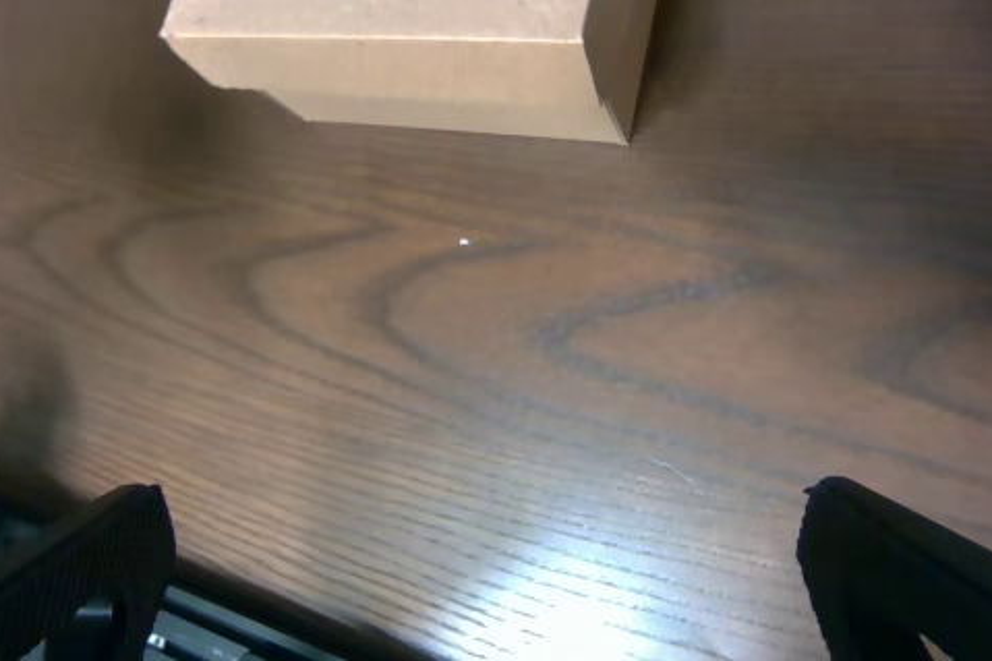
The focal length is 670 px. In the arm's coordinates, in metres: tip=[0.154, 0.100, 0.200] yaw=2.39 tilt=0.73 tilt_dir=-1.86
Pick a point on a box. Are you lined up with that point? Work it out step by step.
Box: pixel (450, 21)
Where the gripper would land, going straight down: (665, 463)
Offset right in the picture: about -0.055 m
Offset up in the picture: about 0.158 m
Picture right, in the arm's axes = (cos(yaw), sin(yaw)) = (cos(2.39), sin(2.39)) = (-0.731, 0.683)
Picture up, in the arm's axes = (-sin(yaw), cos(yaw)) = (-0.683, -0.731)
Move = offset right * picture right + offset up * picture up = -0.055 * (-0.731, 0.683) + 0.158 * (-0.683, -0.731) = (-0.068, -0.153) m
Target = tip + move = (0.154, 0.100) + (-0.068, -0.153) = (0.086, -0.053) m
Length of the move = sqrt((-0.068)^2 + (-0.153)^2) = 0.167 m
Lined up (within 0.02 m)? 0.167 >= 0.02, so no
